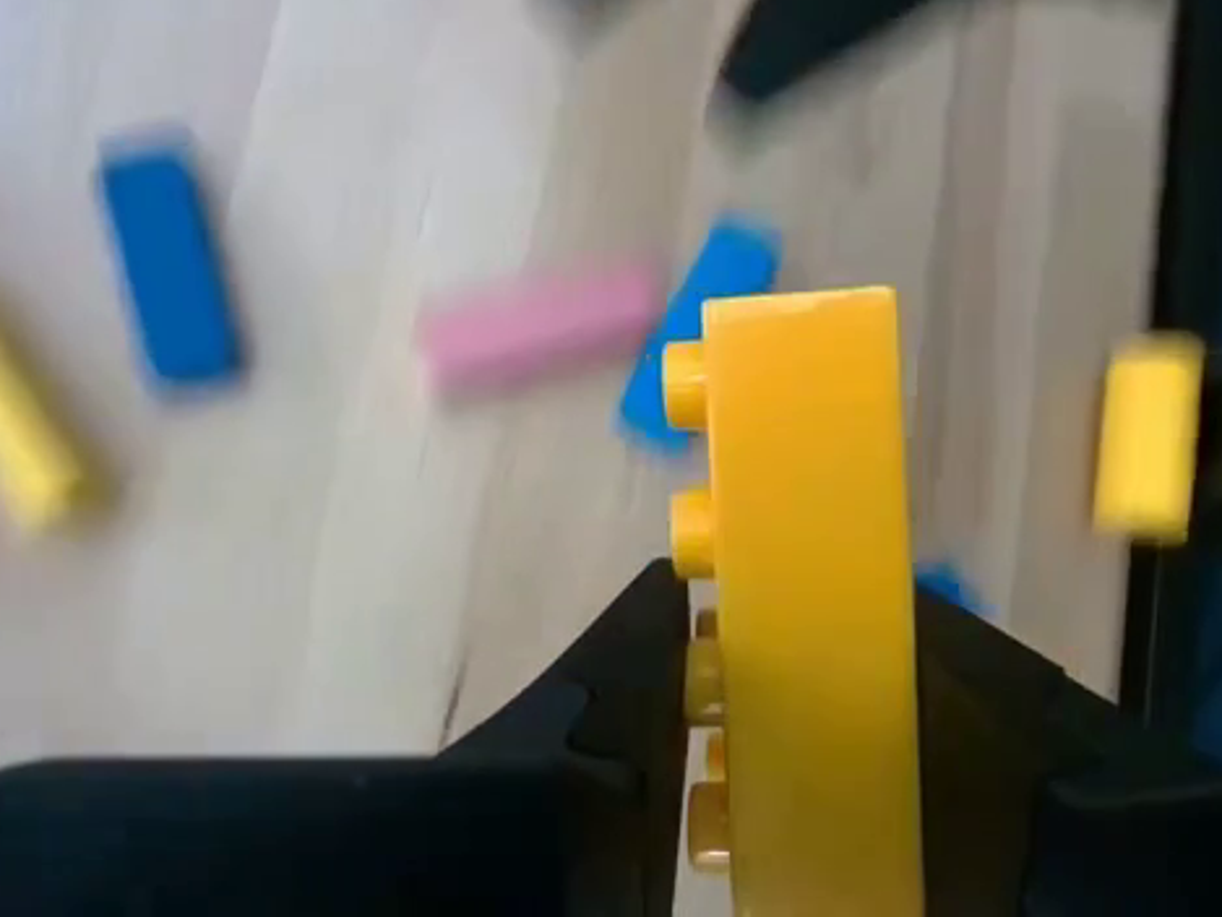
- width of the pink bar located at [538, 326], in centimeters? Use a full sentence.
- Edge to edge, the pink bar located at [538, 326] spans 3.0 cm.
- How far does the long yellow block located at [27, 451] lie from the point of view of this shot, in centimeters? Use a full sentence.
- The long yellow block located at [27, 451] appears at a camera distance of 22.1 cm.
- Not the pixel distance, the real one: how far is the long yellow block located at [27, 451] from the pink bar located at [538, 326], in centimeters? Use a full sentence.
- The straight-line distance between the long yellow block located at [27, 451] and the pink bar located at [538, 326] is 14.1 cm.
